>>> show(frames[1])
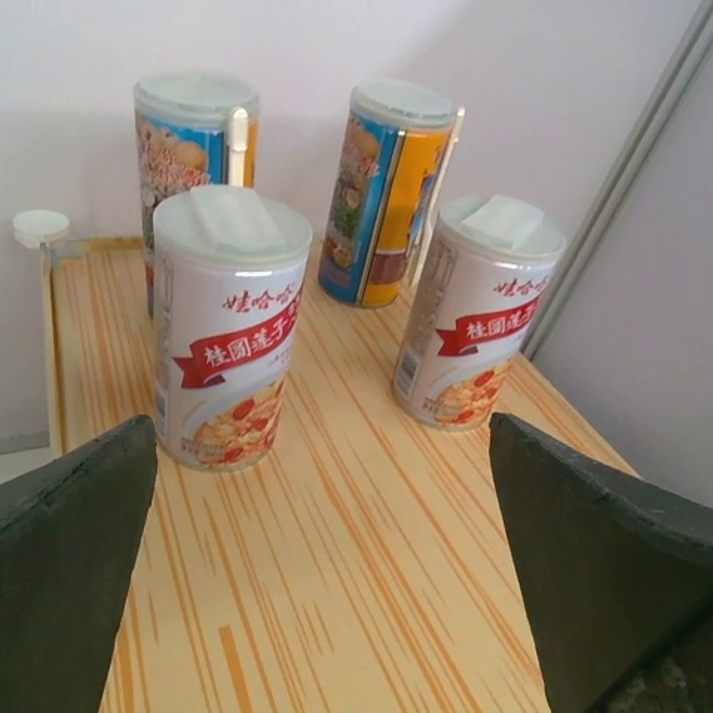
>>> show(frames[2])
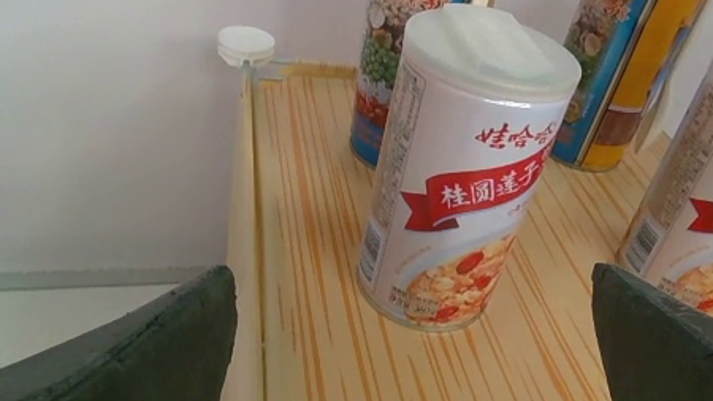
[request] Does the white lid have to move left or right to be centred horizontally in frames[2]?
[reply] left
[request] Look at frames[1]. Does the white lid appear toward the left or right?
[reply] left
